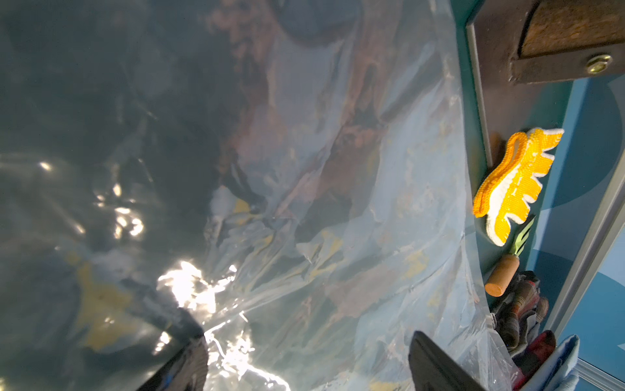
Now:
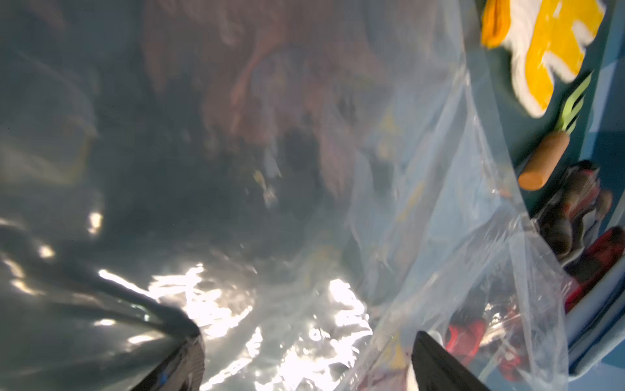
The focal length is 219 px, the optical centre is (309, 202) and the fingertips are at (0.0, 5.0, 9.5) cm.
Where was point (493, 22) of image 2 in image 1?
[480, 205]
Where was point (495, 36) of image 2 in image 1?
[480, 212]
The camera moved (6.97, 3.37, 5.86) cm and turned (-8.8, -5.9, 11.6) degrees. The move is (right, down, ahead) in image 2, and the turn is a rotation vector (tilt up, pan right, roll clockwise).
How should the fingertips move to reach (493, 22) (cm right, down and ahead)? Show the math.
In image 1: (480, 205)
Lens distortion: small, but non-square pixels can throw off triangulation
Estimated depth: about 12.0 cm
Right of the camera: about 10.1 cm
Down from the camera: about -9.3 cm
From the fingertips = (right, down, depth) - fingertips = (10.1, -9.3, 12.0) - (0.0, 5.0, 9.5) = (10.1, -14.3, 2.5) cm
Between the fingers? no
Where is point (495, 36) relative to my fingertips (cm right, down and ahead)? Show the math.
In image 1: (480, 212)
Lens distortion: small, but non-square pixels can throw off triangulation
Estimated depth: about 12.3 cm
Right of the camera: about 10.5 cm
Down from the camera: about -8.8 cm
From the fingertips = (right, down, depth) - fingertips = (10.5, -8.8, 12.3) - (0.0, 5.0, 9.5) = (10.5, -13.8, 2.8) cm
Between the fingers? no
